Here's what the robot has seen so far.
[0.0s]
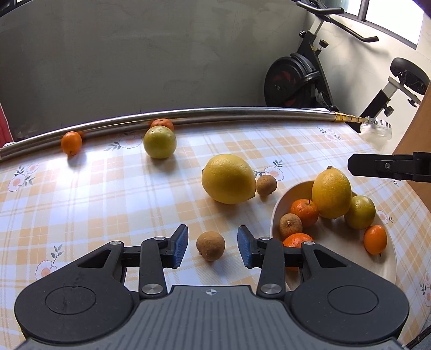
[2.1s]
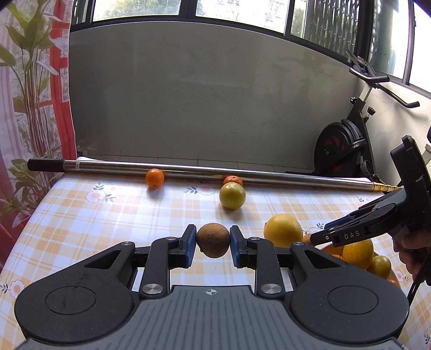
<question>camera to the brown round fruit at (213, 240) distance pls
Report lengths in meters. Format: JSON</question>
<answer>{"estimate_m": 0.133}</answer>
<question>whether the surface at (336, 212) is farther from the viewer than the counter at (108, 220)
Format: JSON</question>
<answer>{"estimate": true}</answer>
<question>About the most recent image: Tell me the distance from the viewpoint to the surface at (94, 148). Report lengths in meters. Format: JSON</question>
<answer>{"estimate_m": 1.332}</answer>
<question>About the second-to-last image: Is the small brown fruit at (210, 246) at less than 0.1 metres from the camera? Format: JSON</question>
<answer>{"estimate": false}</answer>
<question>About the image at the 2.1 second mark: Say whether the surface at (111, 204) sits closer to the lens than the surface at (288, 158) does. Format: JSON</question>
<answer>{"estimate": true}</answer>
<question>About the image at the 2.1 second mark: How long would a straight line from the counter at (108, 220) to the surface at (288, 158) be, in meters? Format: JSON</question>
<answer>{"estimate_m": 1.526}</answer>
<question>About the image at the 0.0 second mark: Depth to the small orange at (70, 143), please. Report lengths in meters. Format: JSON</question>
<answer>{"estimate_m": 0.248}</answer>
